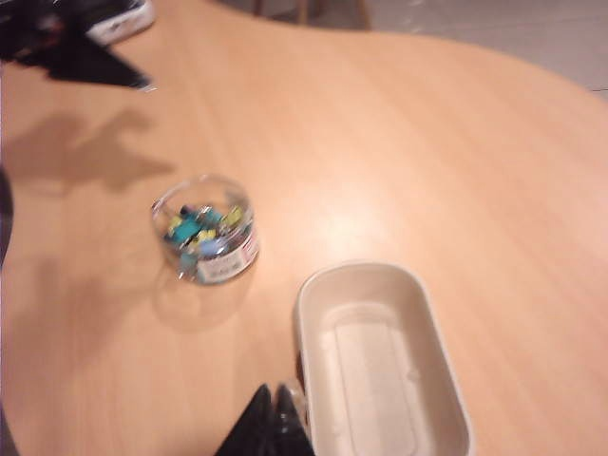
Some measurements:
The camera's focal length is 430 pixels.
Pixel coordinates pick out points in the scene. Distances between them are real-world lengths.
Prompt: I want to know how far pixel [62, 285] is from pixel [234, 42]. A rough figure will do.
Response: My estimate is 0.52 m.

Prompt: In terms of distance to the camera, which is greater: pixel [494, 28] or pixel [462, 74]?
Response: Pixel [494, 28], by depth.

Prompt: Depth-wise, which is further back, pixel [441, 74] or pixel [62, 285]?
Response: Pixel [441, 74] lies farther out.

